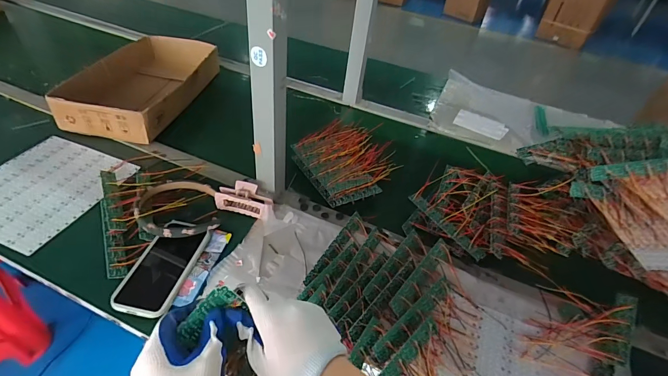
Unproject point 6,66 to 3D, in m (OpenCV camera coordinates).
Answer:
(-0.895, -0.332, 0.975)

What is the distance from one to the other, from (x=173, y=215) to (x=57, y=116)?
14.31 inches

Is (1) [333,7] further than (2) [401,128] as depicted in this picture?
Yes

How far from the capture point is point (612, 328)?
0.543 meters

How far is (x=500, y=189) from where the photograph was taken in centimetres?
73.8

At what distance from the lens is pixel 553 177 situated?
79.7 cm

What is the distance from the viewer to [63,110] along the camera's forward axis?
0.739 meters

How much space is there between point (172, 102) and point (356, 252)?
0.551 metres

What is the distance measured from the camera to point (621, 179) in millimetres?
622

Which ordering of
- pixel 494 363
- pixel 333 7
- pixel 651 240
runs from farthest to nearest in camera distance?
pixel 333 7, pixel 651 240, pixel 494 363

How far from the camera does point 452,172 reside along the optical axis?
75.2 cm

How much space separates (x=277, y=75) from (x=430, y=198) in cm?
38.1

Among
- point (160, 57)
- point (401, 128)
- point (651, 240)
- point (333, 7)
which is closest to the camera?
point (651, 240)

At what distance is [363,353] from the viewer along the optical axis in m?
0.484

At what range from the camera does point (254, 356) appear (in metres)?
0.331

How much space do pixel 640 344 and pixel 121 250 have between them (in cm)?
82.3

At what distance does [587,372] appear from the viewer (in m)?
0.499

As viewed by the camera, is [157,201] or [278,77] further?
[157,201]

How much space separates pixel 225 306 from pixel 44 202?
51.6 centimetres

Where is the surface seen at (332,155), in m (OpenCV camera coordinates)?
(-0.004, -0.069, 0.751)

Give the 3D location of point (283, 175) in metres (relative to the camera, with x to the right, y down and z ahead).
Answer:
(-0.097, -0.025, 0.681)

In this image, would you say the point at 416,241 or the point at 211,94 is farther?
the point at 211,94

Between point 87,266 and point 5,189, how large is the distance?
10.82 inches
